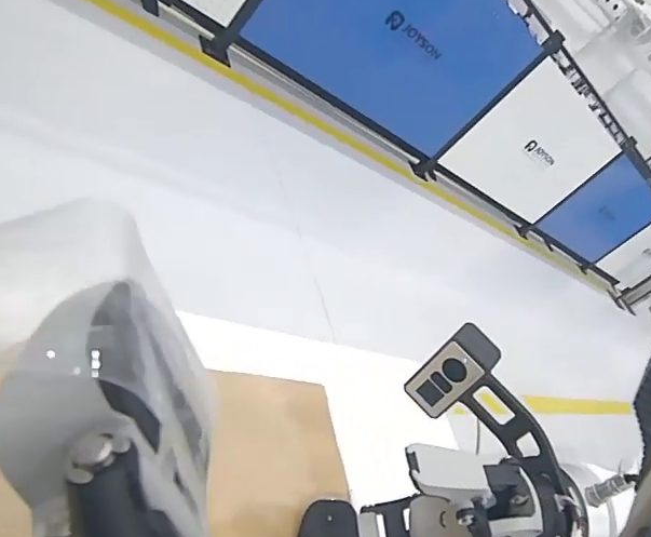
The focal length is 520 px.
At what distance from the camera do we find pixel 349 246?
217.7 centimetres

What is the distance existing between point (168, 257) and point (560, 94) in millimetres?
2616

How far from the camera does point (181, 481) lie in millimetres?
97

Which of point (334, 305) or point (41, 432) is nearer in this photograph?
point (41, 432)

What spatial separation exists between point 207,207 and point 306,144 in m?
0.880

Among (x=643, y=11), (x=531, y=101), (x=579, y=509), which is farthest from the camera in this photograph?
(x=643, y=11)

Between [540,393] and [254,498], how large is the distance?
2578mm

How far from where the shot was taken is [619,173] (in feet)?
12.130

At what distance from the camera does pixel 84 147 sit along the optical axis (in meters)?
1.540

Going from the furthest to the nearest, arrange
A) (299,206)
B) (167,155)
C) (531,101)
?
(531,101) → (299,206) → (167,155)

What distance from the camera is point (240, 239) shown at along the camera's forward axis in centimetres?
174.4

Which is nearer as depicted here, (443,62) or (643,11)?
(443,62)

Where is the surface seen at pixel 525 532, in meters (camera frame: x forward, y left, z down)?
(0.269, -0.111, 0.149)

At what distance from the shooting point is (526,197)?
372.0cm

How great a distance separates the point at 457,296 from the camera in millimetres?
2579

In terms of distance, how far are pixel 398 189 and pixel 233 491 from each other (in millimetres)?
2702

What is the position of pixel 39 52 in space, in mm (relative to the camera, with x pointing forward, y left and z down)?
(1650, 842, -637)

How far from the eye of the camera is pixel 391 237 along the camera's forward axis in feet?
8.144

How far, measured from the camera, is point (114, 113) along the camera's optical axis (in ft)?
5.618

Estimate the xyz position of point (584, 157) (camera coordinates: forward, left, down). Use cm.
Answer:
(350.3, -185.0, -80.7)

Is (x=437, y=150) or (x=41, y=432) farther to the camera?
(x=437, y=150)

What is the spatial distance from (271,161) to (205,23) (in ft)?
2.200

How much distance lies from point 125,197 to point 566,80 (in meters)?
2.614
